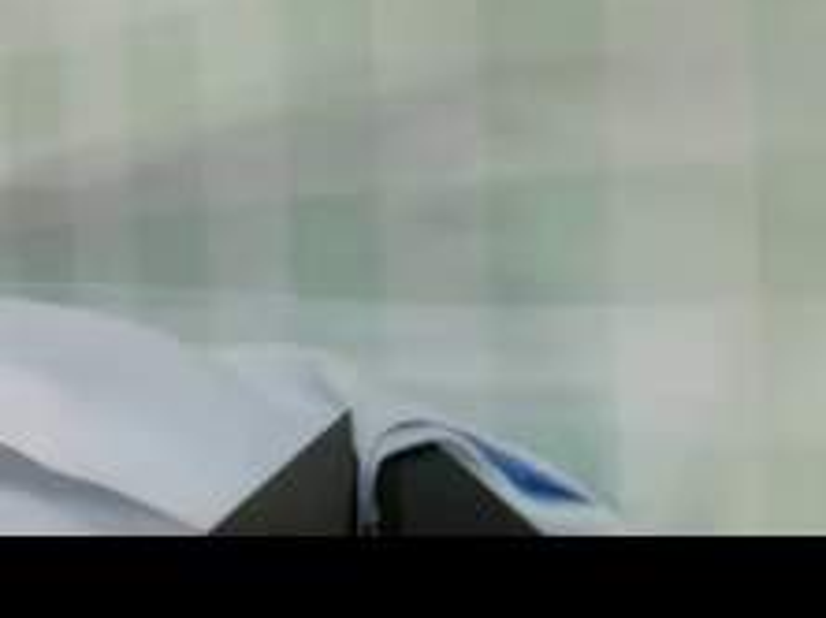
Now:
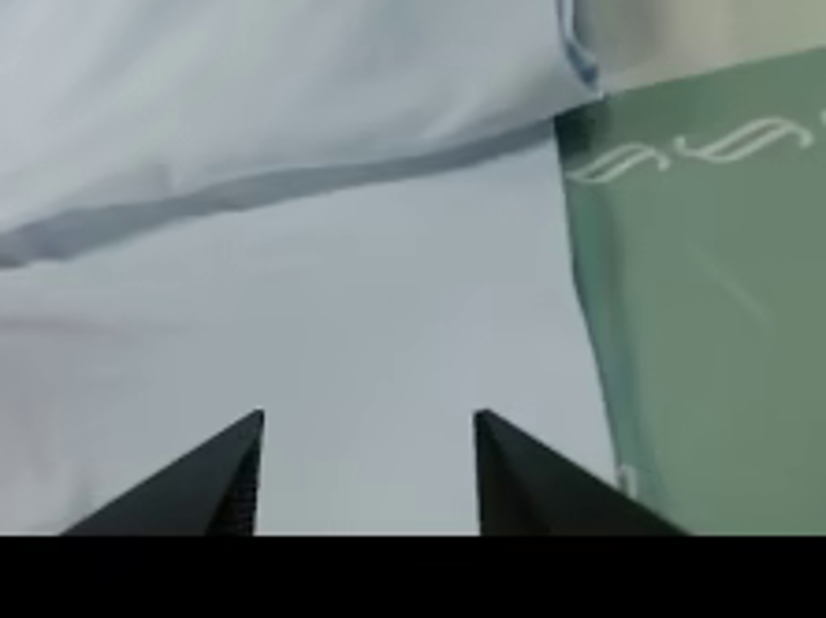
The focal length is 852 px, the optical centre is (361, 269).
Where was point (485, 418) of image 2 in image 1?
on the gripper
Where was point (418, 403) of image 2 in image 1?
out of view
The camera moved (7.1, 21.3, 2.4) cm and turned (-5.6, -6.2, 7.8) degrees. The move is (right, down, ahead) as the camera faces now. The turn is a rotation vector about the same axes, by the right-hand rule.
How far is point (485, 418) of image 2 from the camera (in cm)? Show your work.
Match in image 1: it moves with the camera, so can't triangulate
Depth ≈ 19.0 cm
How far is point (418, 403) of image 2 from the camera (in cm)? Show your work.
Match in image 1: out of view, so can't triangulate
Depth ≈ 30.5 cm
